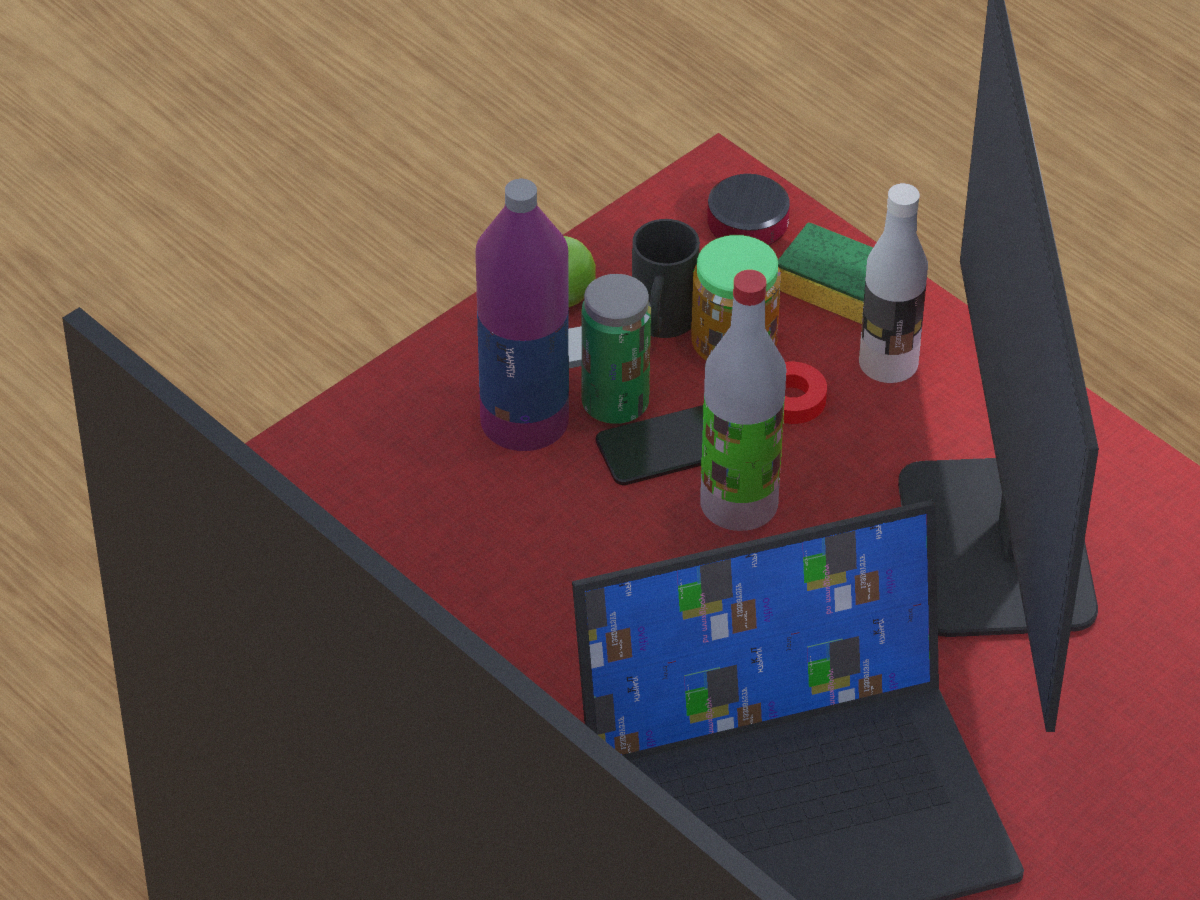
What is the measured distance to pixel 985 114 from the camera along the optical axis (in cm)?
339.6

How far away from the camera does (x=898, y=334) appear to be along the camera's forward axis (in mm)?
3570

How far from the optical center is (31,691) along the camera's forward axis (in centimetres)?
448.5

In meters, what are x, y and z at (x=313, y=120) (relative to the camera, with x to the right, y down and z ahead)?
(-0.414, -0.476, 5.205)

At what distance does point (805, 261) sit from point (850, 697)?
55.9cm

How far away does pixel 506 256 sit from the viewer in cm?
337.9

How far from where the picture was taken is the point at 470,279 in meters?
4.985

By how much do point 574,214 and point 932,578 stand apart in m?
1.889

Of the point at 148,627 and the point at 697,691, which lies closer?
the point at 697,691

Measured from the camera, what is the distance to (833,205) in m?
5.089

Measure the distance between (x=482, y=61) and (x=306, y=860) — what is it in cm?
202.9

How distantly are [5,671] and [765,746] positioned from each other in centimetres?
151.1

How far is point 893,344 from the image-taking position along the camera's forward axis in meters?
3.580

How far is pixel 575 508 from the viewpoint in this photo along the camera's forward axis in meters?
3.504

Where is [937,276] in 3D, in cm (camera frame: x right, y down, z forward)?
(46.7, -24.0, 499.3)

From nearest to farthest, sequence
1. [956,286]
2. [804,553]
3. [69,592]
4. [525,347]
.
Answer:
1. [804,553]
2. [525,347]
3. [69,592]
4. [956,286]

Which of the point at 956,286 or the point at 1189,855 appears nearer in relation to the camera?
the point at 1189,855
